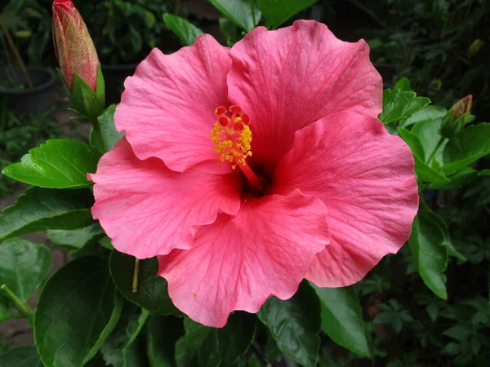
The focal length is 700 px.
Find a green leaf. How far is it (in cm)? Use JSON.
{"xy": [429, 249], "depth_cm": 35.6}
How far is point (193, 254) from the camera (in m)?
0.275
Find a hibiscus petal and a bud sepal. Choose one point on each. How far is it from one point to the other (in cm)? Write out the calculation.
Hibiscus petal: at (354, 192), depth ≈ 27.6 cm
Bud sepal: at (88, 96), depth ≈ 30.7 cm
Offset in the image plane ≈ 11.9 cm
Depth offset = 30.7 - 27.6 = 3.1 cm
Total distance = √(offset in the image plane² + depth offset²) = √(11.9² + 3.1²) = 12.3 cm
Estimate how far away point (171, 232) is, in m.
0.272
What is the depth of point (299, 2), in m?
0.331
